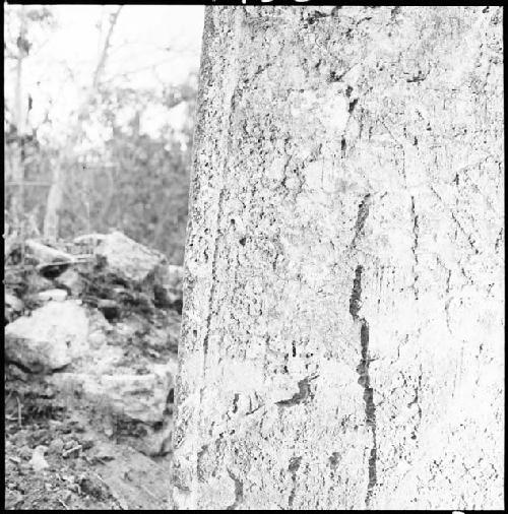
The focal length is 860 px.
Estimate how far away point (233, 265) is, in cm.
209.0
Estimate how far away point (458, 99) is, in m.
2.042
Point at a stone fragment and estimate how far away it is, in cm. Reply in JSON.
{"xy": [48, 336], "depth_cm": 382.6}
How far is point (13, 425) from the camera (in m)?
3.595
